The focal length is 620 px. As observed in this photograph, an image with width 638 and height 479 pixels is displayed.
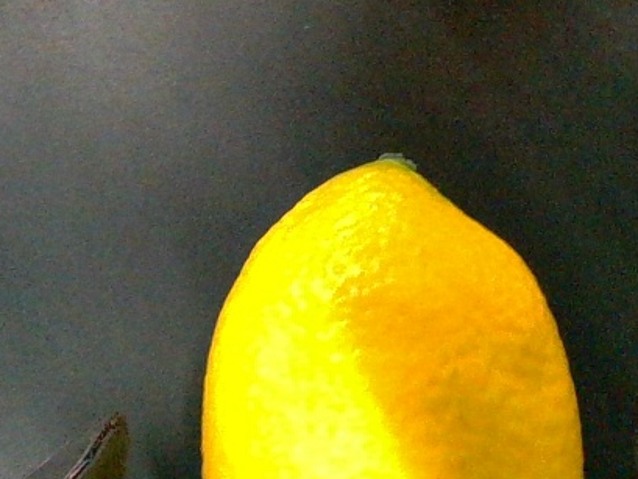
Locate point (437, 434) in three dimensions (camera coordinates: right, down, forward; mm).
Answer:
(15, 24, 76)

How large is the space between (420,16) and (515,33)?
0.027 m

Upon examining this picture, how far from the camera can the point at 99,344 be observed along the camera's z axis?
5.13 inches

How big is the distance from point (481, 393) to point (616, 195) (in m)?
0.104

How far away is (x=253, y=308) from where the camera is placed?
0.291 feet

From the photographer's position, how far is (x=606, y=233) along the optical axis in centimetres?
15.7

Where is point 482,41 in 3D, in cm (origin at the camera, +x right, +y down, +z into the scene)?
(4.4, -5.3, 17.1)

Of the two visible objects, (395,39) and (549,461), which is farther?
(395,39)

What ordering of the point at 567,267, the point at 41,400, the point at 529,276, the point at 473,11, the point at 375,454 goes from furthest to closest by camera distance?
1. the point at 473,11
2. the point at 567,267
3. the point at 41,400
4. the point at 529,276
5. the point at 375,454

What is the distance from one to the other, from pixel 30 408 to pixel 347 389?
79mm

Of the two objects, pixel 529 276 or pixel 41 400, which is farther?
pixel 41 400

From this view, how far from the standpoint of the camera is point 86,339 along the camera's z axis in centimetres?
13.0

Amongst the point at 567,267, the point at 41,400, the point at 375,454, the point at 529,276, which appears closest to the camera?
the point at 375,454

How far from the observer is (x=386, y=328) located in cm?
8.0

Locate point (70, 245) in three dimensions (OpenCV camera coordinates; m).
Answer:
(-0.054, 0.002, 0.137)

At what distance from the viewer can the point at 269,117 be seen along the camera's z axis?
0.155 metres

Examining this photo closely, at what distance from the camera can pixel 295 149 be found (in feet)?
0.501

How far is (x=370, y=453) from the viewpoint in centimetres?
7.5

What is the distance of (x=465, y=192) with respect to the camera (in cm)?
15.5

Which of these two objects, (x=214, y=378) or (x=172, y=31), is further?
(x=172, y=31)

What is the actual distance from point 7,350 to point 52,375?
0.036ft

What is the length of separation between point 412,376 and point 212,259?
7.3cm

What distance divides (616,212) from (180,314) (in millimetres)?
112
